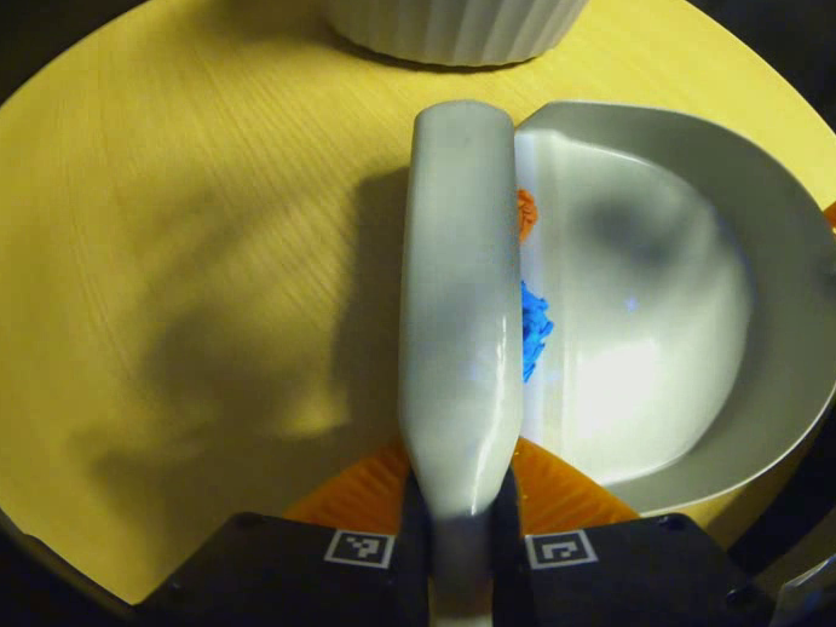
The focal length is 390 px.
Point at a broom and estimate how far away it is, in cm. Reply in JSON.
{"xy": [461, 292], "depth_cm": 10.2}
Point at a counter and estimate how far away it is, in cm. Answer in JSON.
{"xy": [166, 242], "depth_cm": 15.6}
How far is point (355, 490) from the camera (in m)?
0.09
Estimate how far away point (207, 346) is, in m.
0.15
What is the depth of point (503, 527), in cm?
7.3
